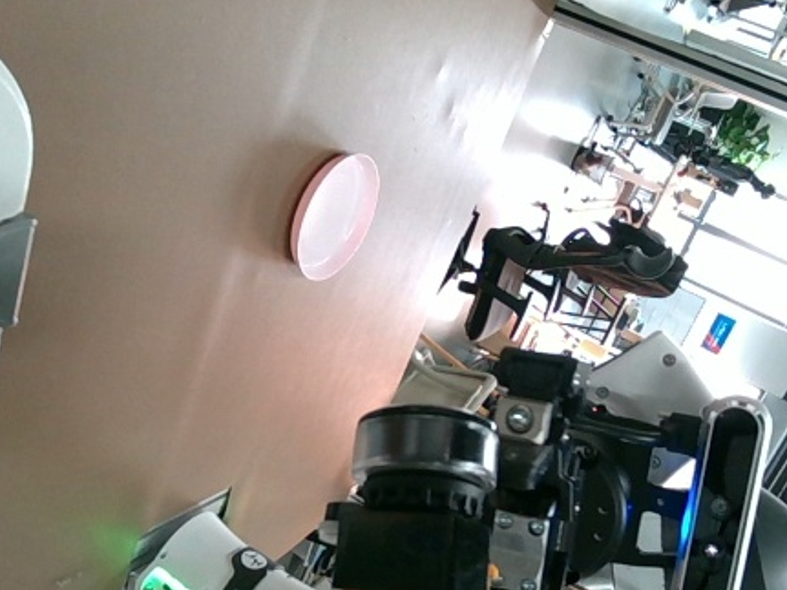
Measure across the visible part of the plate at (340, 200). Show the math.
True size ≈ 18.3 cm
Edge pixels: (308, 278), (358, 154)
Apparent size = sqrt((358 - 308)^2 + (278 - 154)^2) = 134 px
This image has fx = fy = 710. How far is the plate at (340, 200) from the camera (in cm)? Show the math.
Distance from the camera = focal length * true size / apparent size = 710 * 18.3 / 134 = 97.0 cm
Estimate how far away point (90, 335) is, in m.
0.68
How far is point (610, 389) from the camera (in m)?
0.35
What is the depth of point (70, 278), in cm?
62.0
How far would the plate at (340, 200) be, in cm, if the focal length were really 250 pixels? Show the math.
Distance from the camera = focal length * true size / apparent size = 250 * 18.3 / 134 = 34.1 cm
